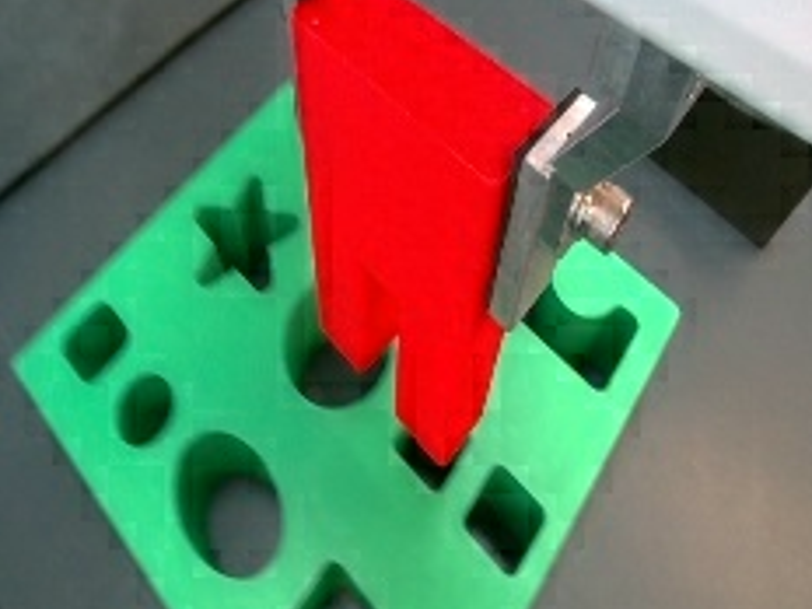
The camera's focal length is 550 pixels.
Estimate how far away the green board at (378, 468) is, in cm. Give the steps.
Real size ≈ 24.3 cm
Edge pixels: (67, 308), (552, 558)
Size in the image = √((552 − 67)² + (558 − 308)²) = 546 px
Distance = focal length × real size ÷ size in the image = 550 × 24.3 ÷ 546 = 24.5 cm
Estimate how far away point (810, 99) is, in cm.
6.1
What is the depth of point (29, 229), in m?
0.35
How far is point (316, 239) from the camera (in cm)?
18.6
